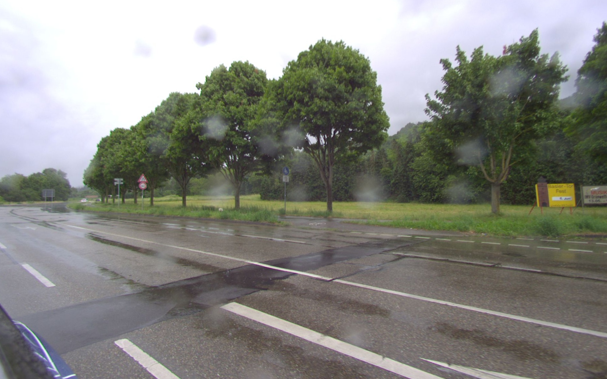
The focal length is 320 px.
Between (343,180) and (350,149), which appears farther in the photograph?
(343,180)

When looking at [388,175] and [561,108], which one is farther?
[388,175]

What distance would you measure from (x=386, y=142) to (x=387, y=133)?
1.92 m

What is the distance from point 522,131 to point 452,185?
25110 mm

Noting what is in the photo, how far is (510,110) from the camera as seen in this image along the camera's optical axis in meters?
18.2

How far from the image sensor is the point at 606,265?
11.0 meters

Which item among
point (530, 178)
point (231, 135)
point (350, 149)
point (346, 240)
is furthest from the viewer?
point (530, 178)

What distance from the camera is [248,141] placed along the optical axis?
89.9 feet

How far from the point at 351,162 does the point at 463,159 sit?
23.6 feet

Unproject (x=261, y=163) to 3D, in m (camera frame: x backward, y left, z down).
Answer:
(-25.54, 3.36, -2.03)

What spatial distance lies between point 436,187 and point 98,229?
3775cm

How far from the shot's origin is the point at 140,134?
32341mm

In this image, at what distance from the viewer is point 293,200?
62.7 m

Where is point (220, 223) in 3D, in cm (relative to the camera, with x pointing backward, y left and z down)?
(-1833, 479, 190)

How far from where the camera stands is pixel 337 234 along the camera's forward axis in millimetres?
12932

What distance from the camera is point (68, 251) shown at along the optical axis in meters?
8.73

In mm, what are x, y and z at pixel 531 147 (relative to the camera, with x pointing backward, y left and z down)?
(-17738, -12399, -2228)

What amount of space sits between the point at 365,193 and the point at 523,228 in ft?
129

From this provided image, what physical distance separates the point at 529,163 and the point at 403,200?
1166 inches

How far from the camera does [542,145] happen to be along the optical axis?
55.7 ft

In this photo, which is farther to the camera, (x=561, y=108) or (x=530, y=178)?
(x=530, y=178)

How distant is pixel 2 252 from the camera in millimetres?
8603

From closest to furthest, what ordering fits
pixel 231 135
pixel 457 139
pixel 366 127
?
1. pixel 457 139
2. pixel 366 127
3. pixel 231 135
